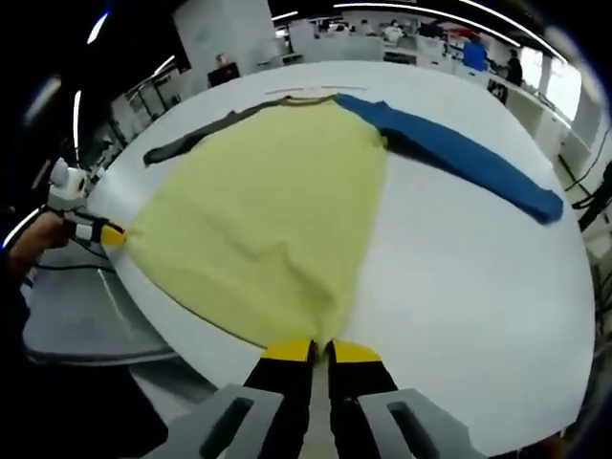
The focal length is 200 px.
Between the point at x=204, y=165 and the point at x=365, y=135, the one that comes first in depth is the point at x=365, y=135.
Between the point at x=401, y=110 and the point at x=476, y=162, the one that comes first in depth is the point at x=476, y=162.
Between the point at x=251, y=233 and the point at x=225, y=175, the one that comes first in depth is the point at x=251, y=233.
The image puts the point at x=236, y=98 at a depth of 0.495 m.
The straight-line distance between the point at x=251, y=233 and the point at x=365, y=135 is 0.174 m.
The actual distance between the point at x=236, y=98 and the point at x=204, y=165 is close to 0.443 m.
